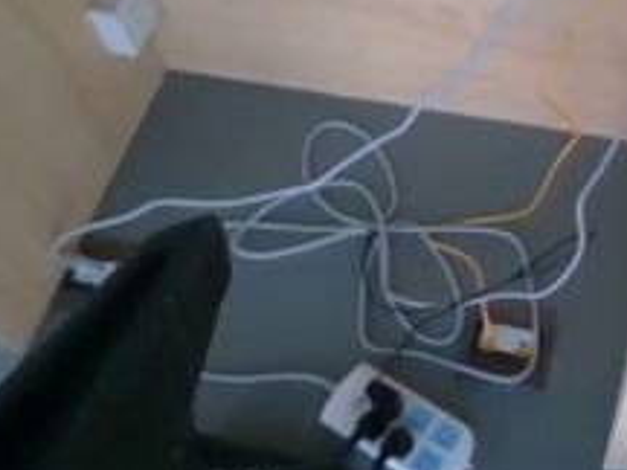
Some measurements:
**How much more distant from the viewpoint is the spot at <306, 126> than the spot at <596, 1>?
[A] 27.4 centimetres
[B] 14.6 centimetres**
[A]

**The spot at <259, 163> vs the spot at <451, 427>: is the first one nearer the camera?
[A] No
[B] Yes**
[A]

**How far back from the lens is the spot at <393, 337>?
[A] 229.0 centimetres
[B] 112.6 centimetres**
[B]

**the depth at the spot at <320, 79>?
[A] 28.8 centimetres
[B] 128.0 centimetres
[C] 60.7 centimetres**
[B]

